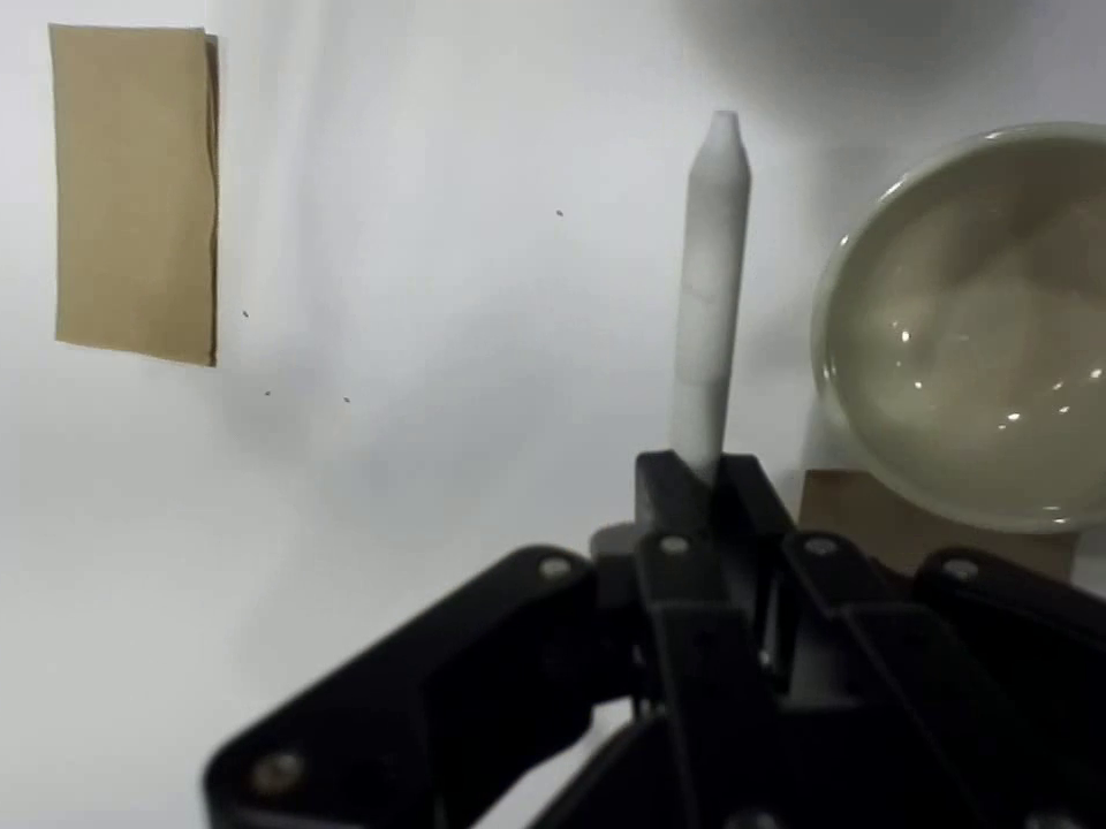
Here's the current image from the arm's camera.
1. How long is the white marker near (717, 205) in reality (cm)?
6.6
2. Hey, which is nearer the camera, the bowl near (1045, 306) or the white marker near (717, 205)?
white marker
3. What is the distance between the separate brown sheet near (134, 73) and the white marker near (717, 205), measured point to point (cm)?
37.2
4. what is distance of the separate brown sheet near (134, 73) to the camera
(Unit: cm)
41.0
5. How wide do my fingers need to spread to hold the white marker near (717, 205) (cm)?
1.0
